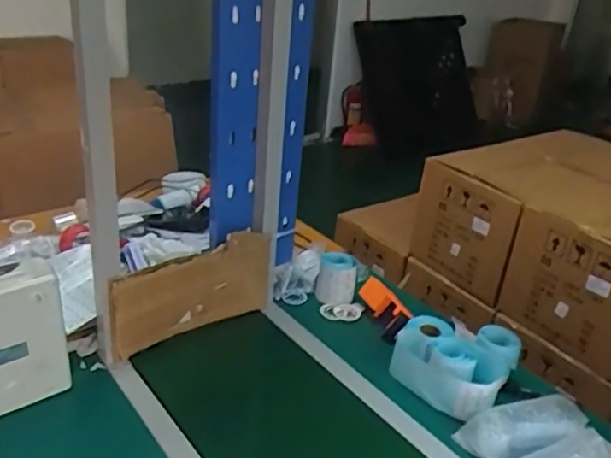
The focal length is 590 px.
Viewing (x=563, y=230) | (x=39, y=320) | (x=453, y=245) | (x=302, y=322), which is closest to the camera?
(x=39, y=320)

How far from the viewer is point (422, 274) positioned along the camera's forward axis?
1.990 meters

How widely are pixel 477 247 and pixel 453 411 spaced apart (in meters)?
0.875

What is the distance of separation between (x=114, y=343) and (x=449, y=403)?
617mm

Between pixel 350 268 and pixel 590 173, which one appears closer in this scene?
pixel 350 268

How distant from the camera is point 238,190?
3.847 feet

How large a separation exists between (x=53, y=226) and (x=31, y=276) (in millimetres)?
641

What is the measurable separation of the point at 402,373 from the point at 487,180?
83.3 cm

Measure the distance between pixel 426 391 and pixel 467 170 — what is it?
891 mm

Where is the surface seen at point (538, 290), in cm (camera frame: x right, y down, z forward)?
(64.9, 17.3, 167.8)

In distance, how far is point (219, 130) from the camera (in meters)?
1.064

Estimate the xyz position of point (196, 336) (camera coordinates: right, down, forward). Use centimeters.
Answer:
(-24.1, 23.8, 129.5)

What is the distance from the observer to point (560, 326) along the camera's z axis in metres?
1.660

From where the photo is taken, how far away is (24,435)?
0.934 m

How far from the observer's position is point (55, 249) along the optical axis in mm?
1240

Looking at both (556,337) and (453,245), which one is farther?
(453,245)

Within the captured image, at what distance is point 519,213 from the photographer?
1651 mm

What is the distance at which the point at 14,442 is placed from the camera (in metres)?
0.919

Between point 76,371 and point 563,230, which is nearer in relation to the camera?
point 76,371

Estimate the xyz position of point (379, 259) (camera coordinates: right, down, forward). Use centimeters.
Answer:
(27.6, 11.3, 221.4)

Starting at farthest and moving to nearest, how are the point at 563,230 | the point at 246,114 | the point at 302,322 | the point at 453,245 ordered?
the point at 453,245, the point at 563,230, the point at 302,322, the point at 246,114

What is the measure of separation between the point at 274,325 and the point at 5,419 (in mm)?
565

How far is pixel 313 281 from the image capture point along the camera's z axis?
1.359 m
